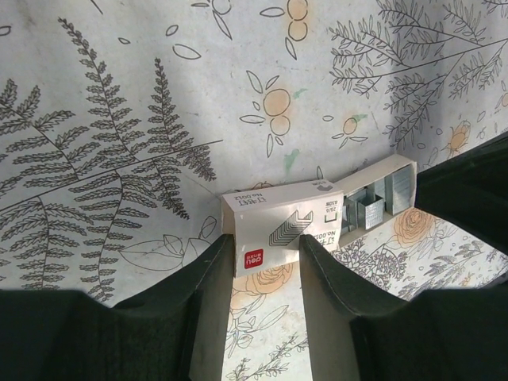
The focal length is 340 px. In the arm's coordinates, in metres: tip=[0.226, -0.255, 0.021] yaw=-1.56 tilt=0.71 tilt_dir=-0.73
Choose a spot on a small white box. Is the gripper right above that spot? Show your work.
Small white box: at (270, 214)
Going straight down, the gripper lands at: (268, 237)
Offset right in the image ≈ -0.002 m
Offset up in the image ≈ 0.013 m
Image right, in the arm's axes = (cos(yaw), sin(yaw)) = (cos(-1.56), sin(-1.56)) = (0.011, -1.000)
Image up, in the arm's axes = (-sin(yaw), cos(yaw)) = (1.000, 0.011)
Move = offset right × image right + offset up × image up = -0.002 × (0.011, -1.000) + 0.013 × (1.000, 0.011) = (0.013, 0.002) m
Target = tip + move = (0.226, -0.255) + (0.013, 0.002) = (0.239, -0.253) m
Distance to move = √(0.013² + 0.002²) = 0.013 m
Lined up (within 0.02 m)? 0.013 < 0.02, so yes
